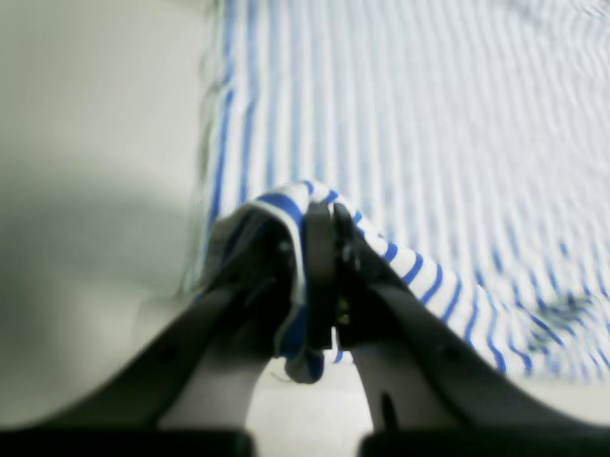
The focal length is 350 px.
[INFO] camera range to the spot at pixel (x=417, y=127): 273 mm.
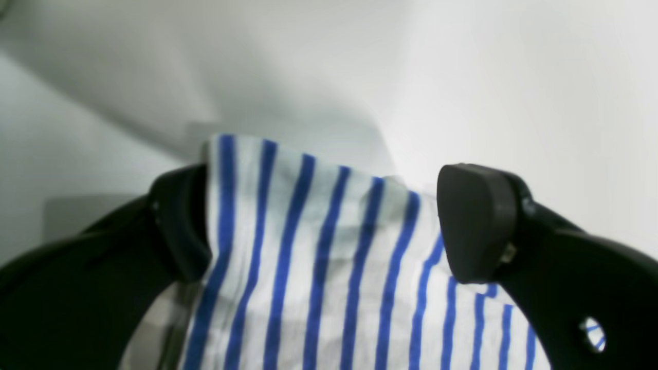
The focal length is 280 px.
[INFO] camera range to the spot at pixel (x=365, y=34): 148 mm.
